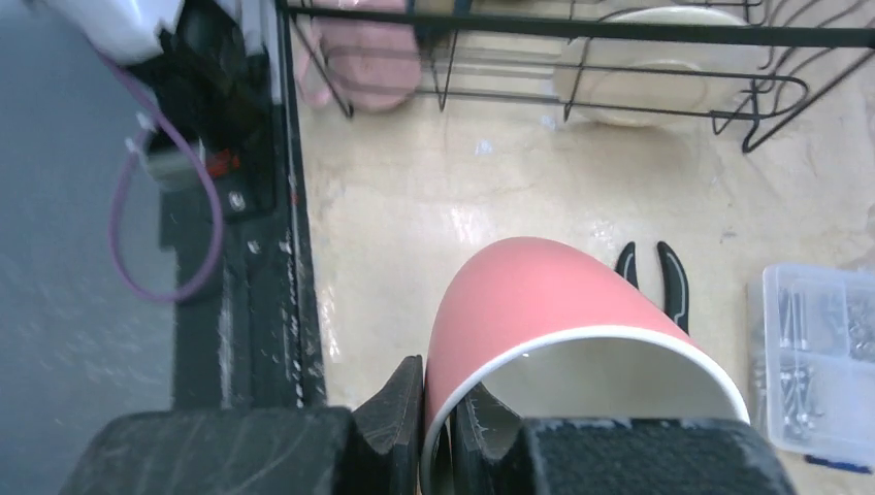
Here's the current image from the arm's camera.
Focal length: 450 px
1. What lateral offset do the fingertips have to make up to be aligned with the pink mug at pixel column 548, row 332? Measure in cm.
right: 2.4
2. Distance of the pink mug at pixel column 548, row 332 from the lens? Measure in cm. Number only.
9.6
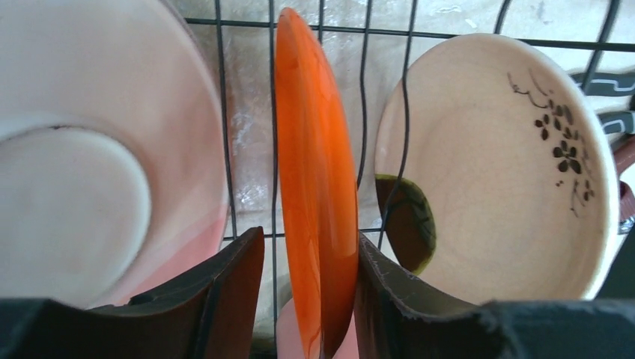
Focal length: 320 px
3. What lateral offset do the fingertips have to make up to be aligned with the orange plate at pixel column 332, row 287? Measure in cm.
right: 1.1
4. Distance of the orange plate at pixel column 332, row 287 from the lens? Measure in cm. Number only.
9.9
